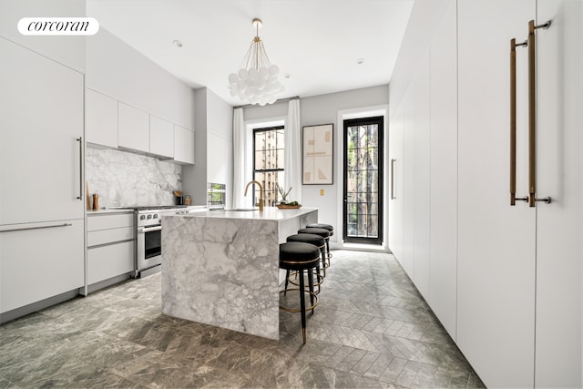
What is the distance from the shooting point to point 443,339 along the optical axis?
1.77 meters

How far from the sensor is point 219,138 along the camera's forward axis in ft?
16.6

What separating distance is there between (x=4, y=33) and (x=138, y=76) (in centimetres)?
166

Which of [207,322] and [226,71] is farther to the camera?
[226,71]

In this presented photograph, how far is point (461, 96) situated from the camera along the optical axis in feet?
4.84

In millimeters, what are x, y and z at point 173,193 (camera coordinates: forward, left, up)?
(4535, 2304, 18)

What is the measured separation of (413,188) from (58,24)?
4.08 meters

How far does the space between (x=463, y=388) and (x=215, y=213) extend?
2.17 m

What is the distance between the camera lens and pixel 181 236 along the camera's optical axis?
206 centimetres

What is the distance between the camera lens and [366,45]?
3.39 metres

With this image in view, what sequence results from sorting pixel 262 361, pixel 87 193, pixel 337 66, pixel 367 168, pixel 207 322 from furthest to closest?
pixel 367 168
pixel 337 66
pixel 87 193
pixel 207 322
pixel 262 361

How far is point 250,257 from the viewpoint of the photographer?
1.81 metres

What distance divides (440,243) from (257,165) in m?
4.48

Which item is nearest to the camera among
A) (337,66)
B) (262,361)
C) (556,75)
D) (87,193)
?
(556,75)

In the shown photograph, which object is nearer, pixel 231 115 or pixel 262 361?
pixel 262 361

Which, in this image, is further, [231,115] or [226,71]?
[231,115]

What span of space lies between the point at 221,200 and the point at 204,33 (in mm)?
3111

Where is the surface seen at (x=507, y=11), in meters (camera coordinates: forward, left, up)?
(1.06, -0.99, 0.84)

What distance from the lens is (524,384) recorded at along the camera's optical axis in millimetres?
981

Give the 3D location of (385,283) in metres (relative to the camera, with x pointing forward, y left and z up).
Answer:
(2.92, -1.19, -1.12)

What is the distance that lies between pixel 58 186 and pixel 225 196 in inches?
121

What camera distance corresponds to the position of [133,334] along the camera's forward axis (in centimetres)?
183

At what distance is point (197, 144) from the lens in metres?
4.71
